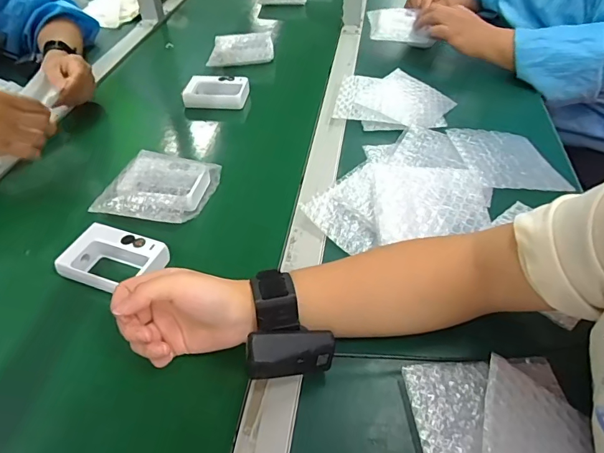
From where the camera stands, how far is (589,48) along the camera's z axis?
24.36 inches

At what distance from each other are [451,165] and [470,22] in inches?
12.20

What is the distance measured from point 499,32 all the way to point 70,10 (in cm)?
74.9

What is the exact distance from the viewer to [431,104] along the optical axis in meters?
0.622

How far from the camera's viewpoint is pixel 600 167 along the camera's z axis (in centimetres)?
77.9

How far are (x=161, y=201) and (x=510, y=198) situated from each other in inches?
15.69

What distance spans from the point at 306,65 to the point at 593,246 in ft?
2.857

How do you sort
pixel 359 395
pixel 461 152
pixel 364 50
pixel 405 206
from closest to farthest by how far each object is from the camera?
1. pixel 359 395
2. pixel 405 206
3. pixel 461 152
4. pixel 364 50

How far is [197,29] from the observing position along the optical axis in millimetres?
1022

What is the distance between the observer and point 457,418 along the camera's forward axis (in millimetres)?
323

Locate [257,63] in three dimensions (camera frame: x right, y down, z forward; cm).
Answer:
(-8.0, -29.2, 76.8)

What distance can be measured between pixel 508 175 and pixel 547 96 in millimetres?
275

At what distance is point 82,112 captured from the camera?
68.3cm

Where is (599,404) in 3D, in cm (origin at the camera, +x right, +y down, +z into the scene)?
(20.6, 12.3, 29.6)

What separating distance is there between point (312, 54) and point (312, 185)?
58.5cm

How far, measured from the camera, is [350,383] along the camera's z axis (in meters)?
0.367

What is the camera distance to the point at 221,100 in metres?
0.673

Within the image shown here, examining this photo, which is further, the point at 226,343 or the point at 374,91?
the point at 374,91

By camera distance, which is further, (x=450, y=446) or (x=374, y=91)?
(x=374, y=91)

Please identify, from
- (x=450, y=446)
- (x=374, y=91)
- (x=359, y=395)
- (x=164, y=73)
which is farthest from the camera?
(x=164, y=73)

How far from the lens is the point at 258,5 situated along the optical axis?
0.971m

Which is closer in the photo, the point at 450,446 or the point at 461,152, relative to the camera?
the point at 450,446

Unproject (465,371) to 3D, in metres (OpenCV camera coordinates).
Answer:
(0.134, 0.118, 0.351)
